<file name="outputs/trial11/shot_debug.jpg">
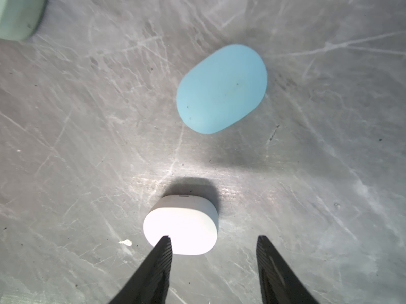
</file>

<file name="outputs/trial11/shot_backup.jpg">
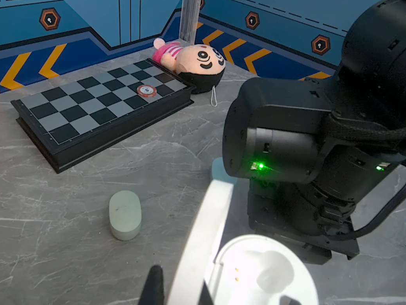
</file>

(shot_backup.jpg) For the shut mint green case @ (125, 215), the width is 4.1 cm.
